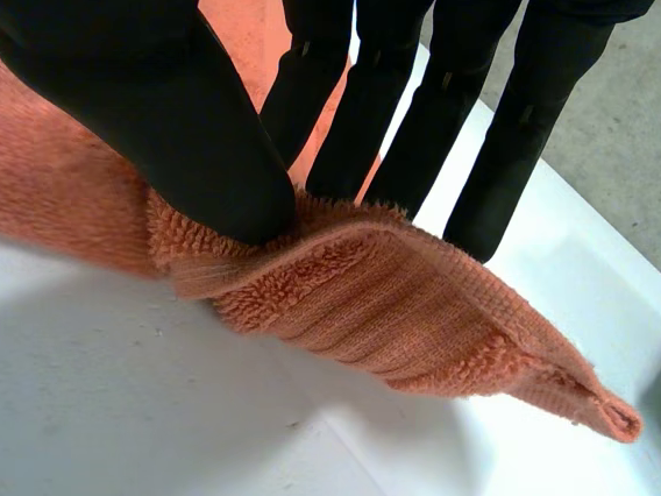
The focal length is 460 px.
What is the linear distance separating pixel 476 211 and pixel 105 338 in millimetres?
96

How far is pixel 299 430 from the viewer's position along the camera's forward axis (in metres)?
0.120

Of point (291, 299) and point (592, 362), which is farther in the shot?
point (592, 362)

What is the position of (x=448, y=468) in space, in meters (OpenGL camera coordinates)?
(0.037, -0.068, -0.141)

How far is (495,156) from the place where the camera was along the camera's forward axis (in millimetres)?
118

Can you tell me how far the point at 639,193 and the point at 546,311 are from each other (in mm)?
377

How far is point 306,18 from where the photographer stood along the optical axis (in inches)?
4.75

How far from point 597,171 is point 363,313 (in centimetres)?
54.8

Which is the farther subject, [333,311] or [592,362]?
[592,362]

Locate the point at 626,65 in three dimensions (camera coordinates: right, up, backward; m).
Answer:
(0.331, 0.204, -0.510)

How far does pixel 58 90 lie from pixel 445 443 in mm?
142

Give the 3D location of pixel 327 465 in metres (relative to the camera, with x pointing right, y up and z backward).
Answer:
(-0.001, -0.056, -0.119)

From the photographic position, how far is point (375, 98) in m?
0.129

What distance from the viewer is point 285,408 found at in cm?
12.2

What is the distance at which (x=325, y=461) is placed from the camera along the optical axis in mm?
119

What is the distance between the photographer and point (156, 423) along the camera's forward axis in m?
0.102

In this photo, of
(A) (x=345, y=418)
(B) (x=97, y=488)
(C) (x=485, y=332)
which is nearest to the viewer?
(B) (x=97, y=488)

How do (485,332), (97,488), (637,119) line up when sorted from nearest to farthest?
(97,488) < (485,332) < (637,119)

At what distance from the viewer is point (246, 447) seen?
0.109 m

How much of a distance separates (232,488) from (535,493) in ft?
0.372

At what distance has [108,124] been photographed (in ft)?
0.199

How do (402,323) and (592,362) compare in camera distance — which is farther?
(592,362)
